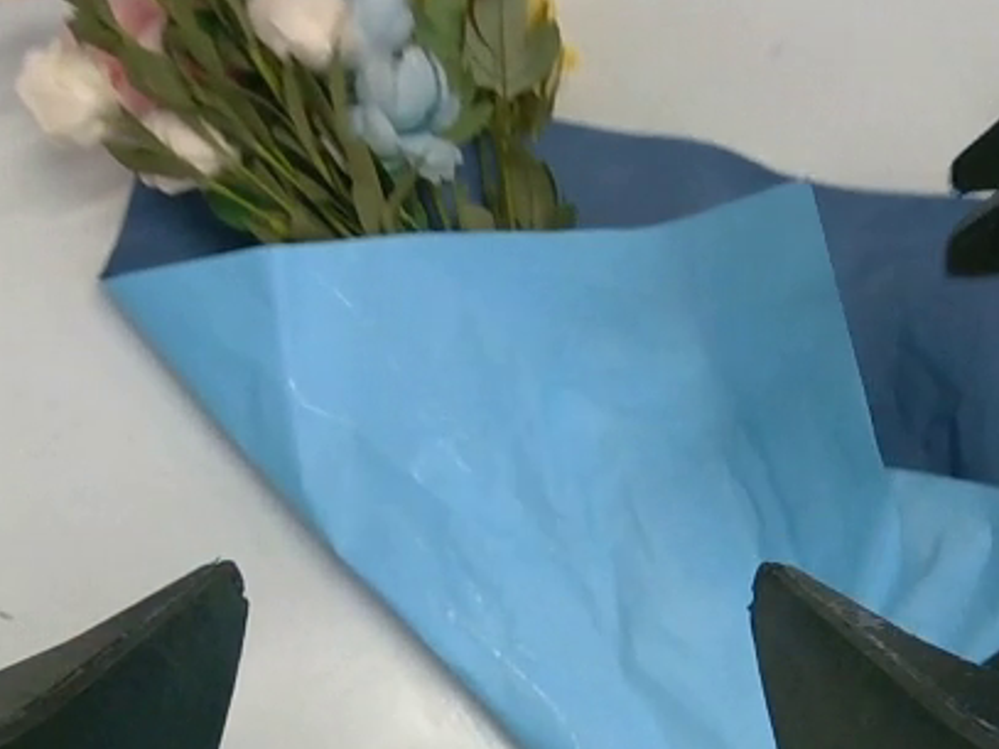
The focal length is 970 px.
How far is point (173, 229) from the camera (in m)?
0.483
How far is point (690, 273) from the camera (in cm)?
50.9
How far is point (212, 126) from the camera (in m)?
0.437
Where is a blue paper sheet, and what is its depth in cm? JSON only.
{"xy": [558, 440], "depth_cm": 44.8}
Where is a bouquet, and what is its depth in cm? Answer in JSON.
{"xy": [312, 47], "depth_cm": 42.3}
